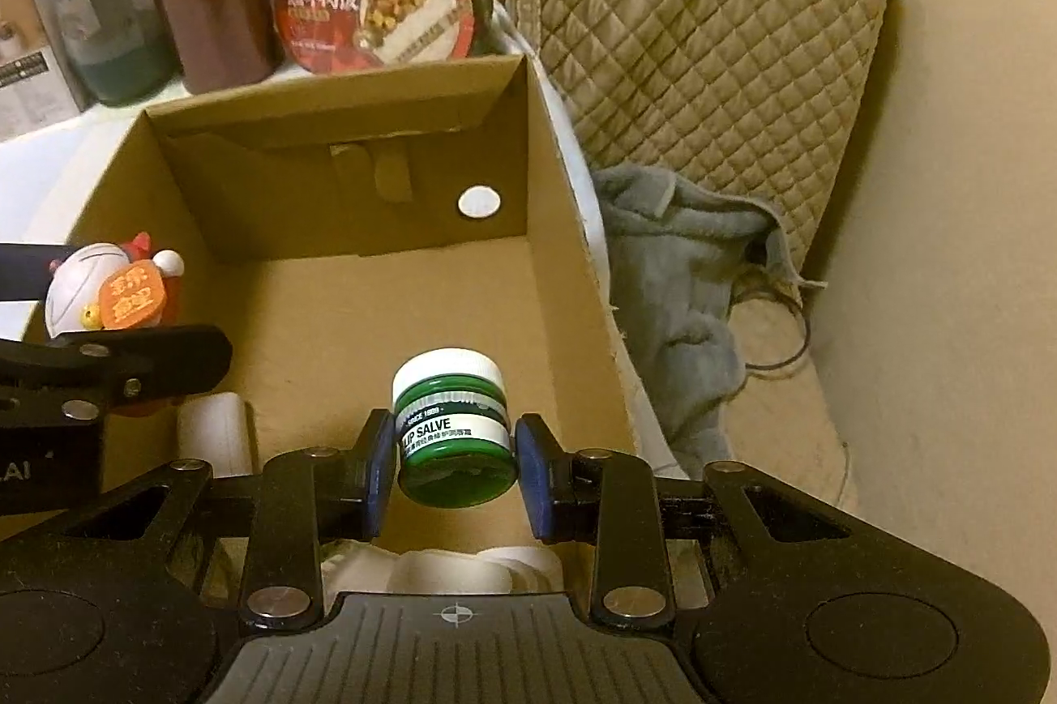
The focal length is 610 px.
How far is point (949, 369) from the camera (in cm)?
50.0
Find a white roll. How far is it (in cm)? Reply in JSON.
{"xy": [215, 431], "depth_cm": 28.6}
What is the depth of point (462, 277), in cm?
36.4
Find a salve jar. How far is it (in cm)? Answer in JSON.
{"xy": [454, 427], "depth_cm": 12.8}
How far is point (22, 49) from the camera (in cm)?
47.1
